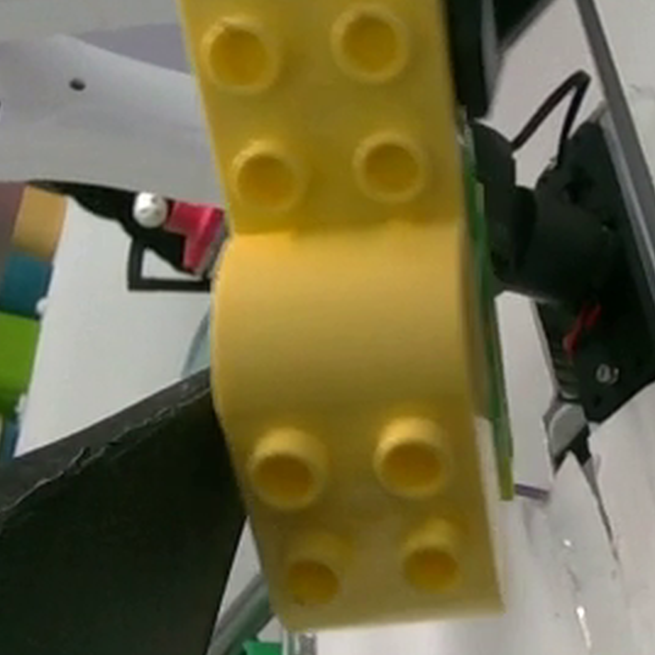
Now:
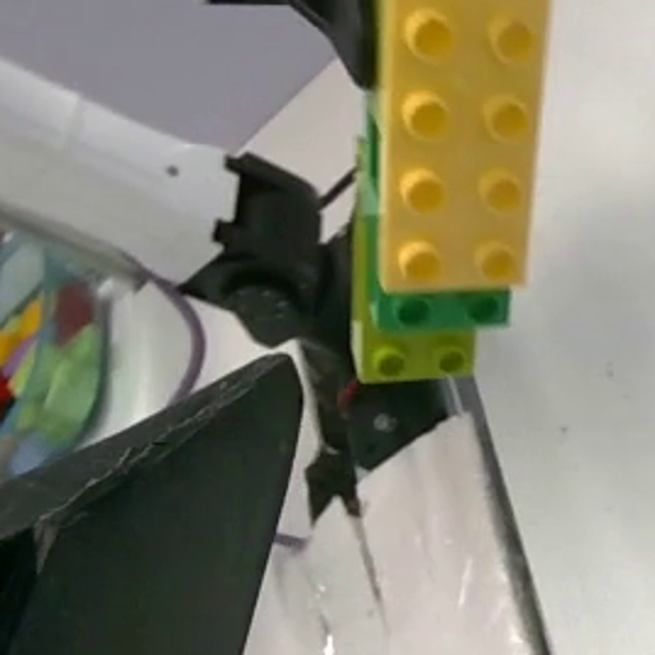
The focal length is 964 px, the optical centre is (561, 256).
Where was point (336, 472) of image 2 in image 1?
[573, 422]
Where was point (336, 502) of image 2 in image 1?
[570, 455]
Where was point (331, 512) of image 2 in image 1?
[567, 465]
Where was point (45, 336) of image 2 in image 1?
hidden
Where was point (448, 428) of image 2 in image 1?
out of view
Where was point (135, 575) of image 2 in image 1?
on the gripper
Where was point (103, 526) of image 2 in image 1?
on the gripper
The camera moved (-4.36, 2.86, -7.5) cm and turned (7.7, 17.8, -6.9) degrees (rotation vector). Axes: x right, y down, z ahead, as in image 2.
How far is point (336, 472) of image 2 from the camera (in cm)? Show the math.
Match in image 1: (573, 422)
Lens distortion: small
Without the rotation = (573, 422) rotated by (-7.7, -17.8, 6.9) degrees = (229, 553)
Parallax in x = 229 - 336 = -107 px
Pixels from centre = 229 - 561 = -332 px
Depth = (focal length × move right - pixels from centre × move ahead) / parallax = (964 × (-4.36) - (-332) × (-7.5)) / (-107) = (-4203.04 - 2490) / (-107) = -6693.04 / (-107) = 62.6 cm
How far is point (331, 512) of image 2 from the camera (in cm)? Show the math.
Match in image 1: (567, 465)
Lens distortion: small
Without the rotation = (567, 465) rotated by (-7.7, -17.8, 6.9) degrees = (215, 602)
Parallax in x = 215 - 331 = -116 px
Pixels from centre = 215 - 561 = -346 px
Depth = (focal length × move right - pixels from centre × move ahead) / parallax = (964 × (-4.36) - (-346) × (-7.5)) / (-116) = (-4203.04 - 2595) / (-116) = -6798.04 / (-116) = 58.6 cm
